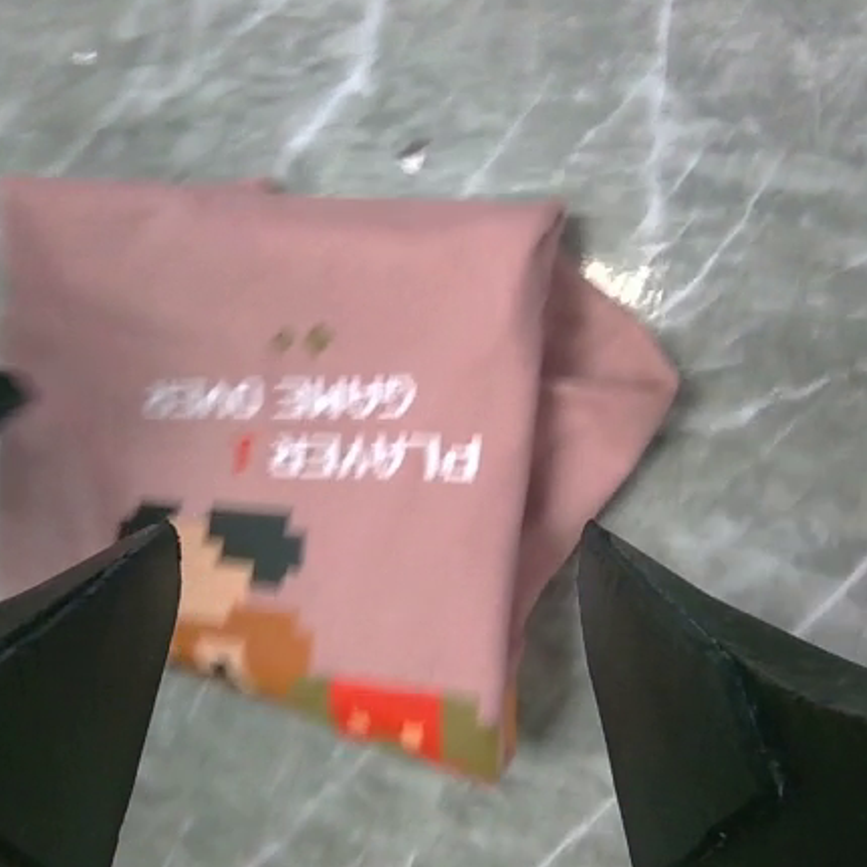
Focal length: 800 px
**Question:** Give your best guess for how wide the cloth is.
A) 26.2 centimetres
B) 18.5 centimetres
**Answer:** B

